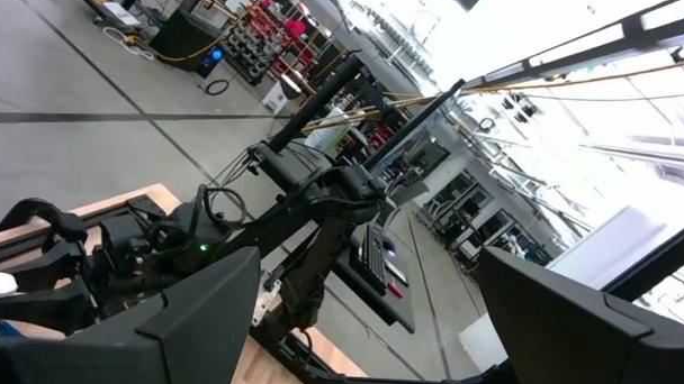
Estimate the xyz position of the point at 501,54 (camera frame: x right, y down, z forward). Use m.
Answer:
(1.634, -1.415, 3.759)

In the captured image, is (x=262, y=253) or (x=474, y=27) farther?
(x=474, y=27)

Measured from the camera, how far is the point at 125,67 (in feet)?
10.679

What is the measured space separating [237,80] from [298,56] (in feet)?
3.775

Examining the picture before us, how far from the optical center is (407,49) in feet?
15.964

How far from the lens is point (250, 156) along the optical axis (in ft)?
3.929

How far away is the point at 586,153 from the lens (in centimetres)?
440.5

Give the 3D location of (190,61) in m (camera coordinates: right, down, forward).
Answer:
(-1.787, -1.546, 4.285)

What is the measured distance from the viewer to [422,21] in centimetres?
475.0

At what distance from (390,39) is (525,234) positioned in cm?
328.2

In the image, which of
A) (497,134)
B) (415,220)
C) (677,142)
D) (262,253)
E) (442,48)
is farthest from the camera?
(415,220)

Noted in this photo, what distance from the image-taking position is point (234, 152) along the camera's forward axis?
3665 millimetres

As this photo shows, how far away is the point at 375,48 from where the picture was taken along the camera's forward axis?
16.392 ft

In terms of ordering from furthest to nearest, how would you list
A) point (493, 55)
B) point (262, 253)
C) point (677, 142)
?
point (493, 55) > point (677, 142) > point (262, 253)

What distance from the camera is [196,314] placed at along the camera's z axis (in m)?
0.068

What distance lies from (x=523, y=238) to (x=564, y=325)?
569.7cm

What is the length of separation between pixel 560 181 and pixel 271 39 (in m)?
4.479

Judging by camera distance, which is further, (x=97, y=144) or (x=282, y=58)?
(x=282, y=58)

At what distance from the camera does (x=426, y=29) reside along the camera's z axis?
4.756 m

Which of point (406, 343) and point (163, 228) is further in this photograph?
point (406, 343)

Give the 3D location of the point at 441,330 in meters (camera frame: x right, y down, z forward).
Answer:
(1.146, 1.602, 4.173)

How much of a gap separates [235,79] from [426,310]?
437.7 centimetres

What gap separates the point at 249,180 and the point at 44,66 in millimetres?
1646
